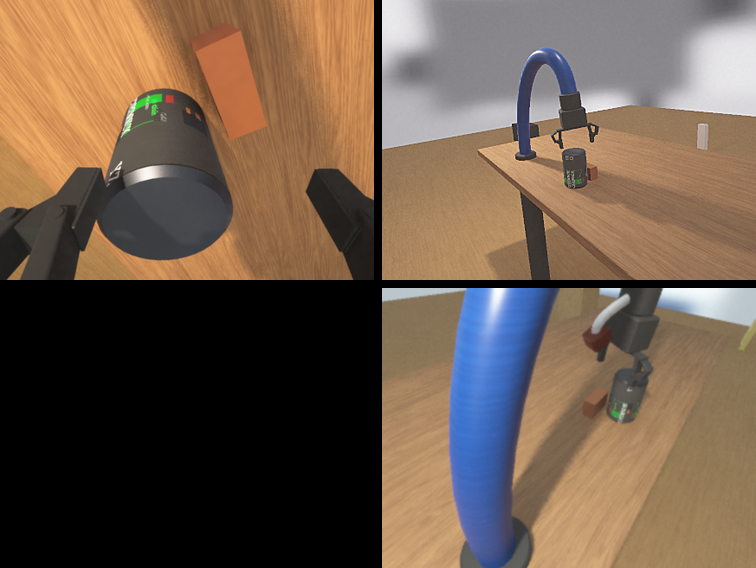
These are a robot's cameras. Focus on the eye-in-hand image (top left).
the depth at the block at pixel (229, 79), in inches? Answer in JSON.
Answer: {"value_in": 6.2}
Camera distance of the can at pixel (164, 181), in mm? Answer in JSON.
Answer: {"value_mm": 111}
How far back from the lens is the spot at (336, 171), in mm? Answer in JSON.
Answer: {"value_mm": 99}
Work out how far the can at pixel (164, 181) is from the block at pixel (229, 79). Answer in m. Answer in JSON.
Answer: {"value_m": 0.085}
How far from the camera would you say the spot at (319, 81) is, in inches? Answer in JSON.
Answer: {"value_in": 8.2}
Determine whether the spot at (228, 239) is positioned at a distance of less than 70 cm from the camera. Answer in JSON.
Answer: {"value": true}
